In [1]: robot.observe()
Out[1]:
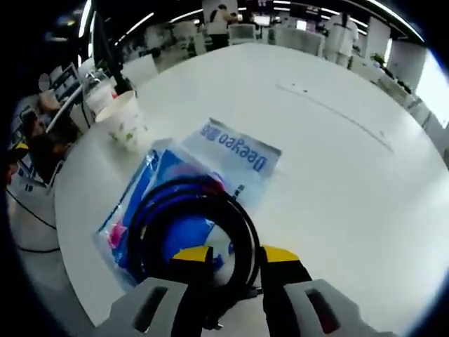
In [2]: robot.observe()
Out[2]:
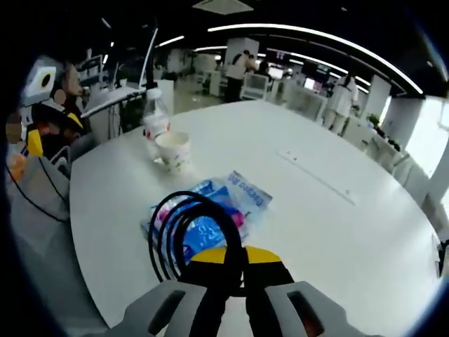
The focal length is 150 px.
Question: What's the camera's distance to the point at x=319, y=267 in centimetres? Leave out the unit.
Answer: 19.0

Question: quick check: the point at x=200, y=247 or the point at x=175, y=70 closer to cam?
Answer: point at x=200, y=247

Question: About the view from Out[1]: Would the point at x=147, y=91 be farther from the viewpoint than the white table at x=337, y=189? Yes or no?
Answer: yes

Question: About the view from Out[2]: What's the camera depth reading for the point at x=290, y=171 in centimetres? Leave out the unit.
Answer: 38.0

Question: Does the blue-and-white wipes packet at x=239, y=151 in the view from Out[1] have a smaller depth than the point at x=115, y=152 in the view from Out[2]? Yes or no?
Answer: yes

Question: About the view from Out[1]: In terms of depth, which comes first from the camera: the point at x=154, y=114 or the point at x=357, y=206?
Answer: point at x=357, y=206

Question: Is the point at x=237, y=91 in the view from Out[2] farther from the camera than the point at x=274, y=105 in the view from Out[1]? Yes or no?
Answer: yes

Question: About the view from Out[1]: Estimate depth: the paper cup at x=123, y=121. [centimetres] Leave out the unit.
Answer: 14.3

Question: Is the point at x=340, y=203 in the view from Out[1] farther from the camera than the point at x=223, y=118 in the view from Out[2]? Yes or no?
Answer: no

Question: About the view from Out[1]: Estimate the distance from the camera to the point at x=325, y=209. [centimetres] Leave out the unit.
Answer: 13.1

